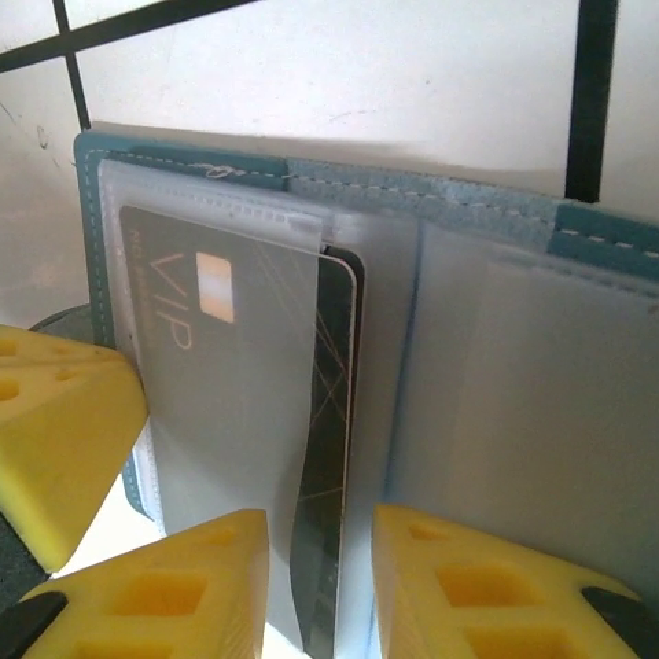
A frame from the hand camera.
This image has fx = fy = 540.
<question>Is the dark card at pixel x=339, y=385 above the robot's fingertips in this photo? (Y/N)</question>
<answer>Y</answer>
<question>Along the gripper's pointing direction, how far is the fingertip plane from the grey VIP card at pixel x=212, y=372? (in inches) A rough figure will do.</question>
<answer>1 inch</answer>
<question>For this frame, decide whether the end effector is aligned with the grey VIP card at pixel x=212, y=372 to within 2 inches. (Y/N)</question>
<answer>Y</answer>
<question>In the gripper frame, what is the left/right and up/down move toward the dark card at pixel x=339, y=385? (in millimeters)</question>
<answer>right by 3 millimeters, up by 27 millimeters</answer>
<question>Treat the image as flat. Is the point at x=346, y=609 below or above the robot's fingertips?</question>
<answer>below</answer>
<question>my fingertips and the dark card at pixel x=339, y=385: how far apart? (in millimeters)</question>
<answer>28 millimeters</answer>
